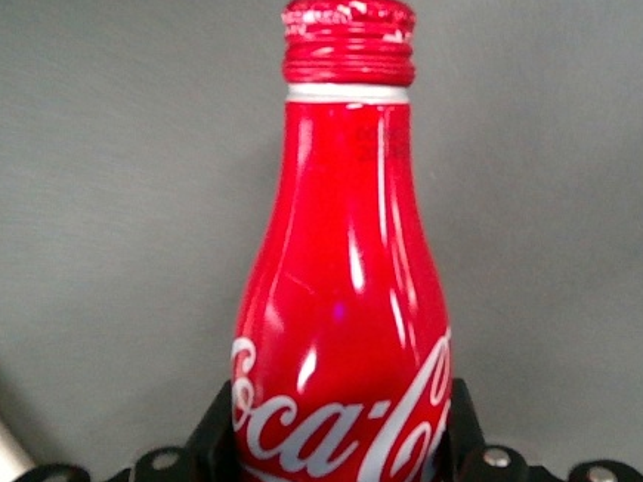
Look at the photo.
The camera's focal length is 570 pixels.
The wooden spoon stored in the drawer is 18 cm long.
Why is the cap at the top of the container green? The cap is not green; it is red.
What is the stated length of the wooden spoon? 18 cm.
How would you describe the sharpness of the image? Slightly soft and grainy.
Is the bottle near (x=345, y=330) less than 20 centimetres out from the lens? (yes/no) yes
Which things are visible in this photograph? A red Coca-Cola bottle, black gripper parts with metal screws, and a plain grey background are visible.
